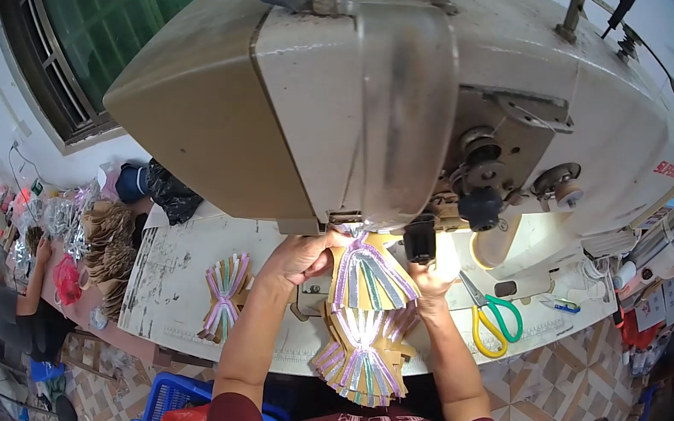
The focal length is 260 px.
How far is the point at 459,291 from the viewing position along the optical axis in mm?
420

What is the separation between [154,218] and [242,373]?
48.1 centimetres

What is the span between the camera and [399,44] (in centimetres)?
6.0

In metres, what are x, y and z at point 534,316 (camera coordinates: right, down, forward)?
(0.376, 0.206, 0.362)

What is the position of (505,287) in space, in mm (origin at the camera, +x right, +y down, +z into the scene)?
(320, 148, 408)

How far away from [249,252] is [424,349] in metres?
0.372

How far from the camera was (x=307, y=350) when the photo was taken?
1.281 feet

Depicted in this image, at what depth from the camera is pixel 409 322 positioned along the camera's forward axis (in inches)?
15.40

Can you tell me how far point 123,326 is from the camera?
404 millimetres

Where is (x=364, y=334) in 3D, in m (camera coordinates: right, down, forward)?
(0.044, 0.189, 0.369)

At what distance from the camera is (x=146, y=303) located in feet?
1.445

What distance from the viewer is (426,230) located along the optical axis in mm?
158

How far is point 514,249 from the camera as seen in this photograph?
0.338 meters

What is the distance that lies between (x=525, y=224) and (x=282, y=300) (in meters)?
0.353

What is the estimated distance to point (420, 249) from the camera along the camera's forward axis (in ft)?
0.514
